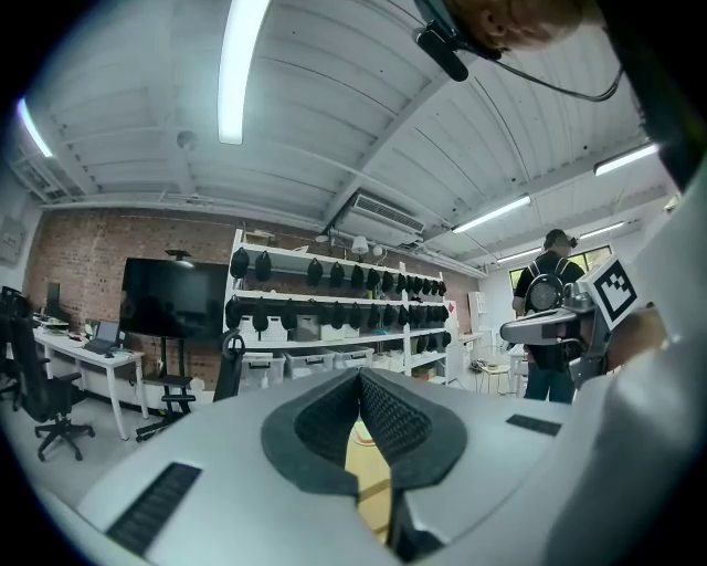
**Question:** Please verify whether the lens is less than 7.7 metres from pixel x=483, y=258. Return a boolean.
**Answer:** True

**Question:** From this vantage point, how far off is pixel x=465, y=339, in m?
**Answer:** 3.01

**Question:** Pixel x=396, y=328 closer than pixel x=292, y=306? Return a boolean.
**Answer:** False

